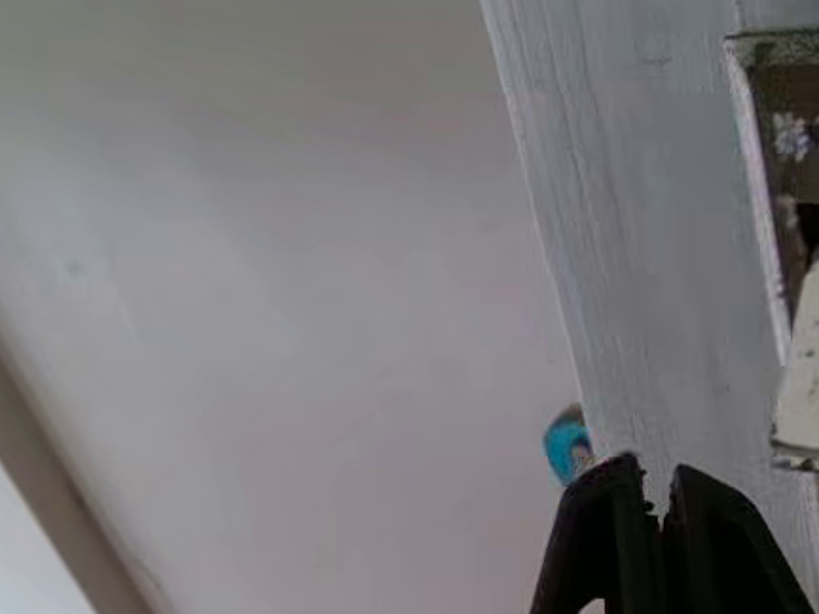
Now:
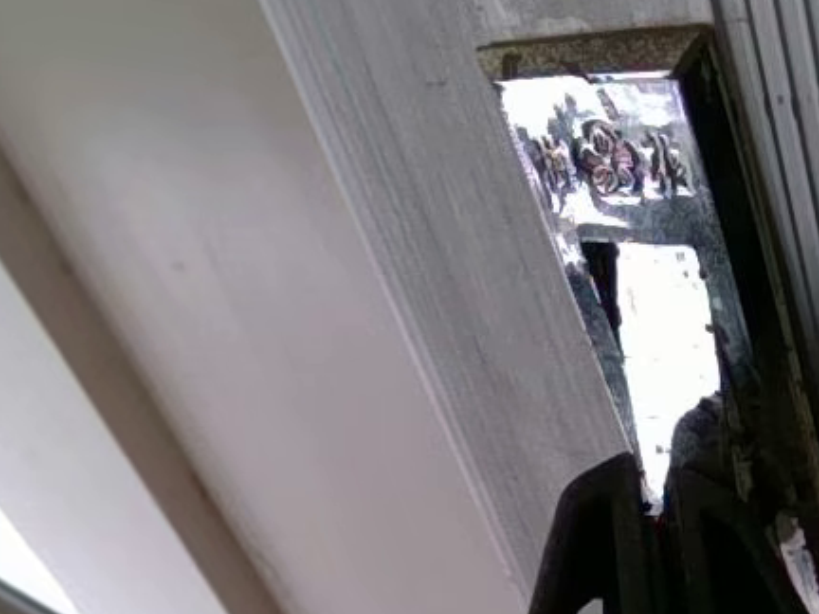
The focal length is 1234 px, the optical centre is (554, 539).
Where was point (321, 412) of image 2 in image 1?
[223, 419]
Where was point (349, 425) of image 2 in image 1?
[254, 431]
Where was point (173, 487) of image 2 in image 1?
[49, 500]
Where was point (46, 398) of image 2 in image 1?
out of view
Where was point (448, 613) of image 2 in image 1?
out of view
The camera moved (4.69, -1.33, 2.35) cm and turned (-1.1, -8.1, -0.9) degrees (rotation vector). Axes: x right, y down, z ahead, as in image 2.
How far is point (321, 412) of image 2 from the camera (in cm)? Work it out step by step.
In image 1: (223, 419)
Lens distortion: small
Without the rotation = (223, 419) rotated by (1.1, 8.1, 0.9) degrees = (406, 395)
Parallax in x = 406 - 321 = 85 px
Pixels from centre = 406 - 554 = -148 px
Depth = (focal length × move right - pixels from centre × move ahead) / parallax = (1234 × 4.69 - (-148) × 2.35) / 85 = (5787.46 - (-347.8)) / 85 = 6135.26 / 85 = 72.2 cm
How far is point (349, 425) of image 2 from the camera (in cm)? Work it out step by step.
In image 1: (254, 431)
Lens distortion: small
Without the rotation = (254, 431) rotated by (1.1, 8.1, 0.9) degrees = (435, 407)
Parallax in x = 435 - 349 = 86 px
Pixels from centre = 435 - 554 = -119 px
Depth = (focal length × move right - pixels from centre × move ahead) / parallax = (1234 × 4.69 - (-119) × 2.35) / 86 = (5787.46 - (-279.65)) / 86 = 6067.11 / 86 = 70.5 cm
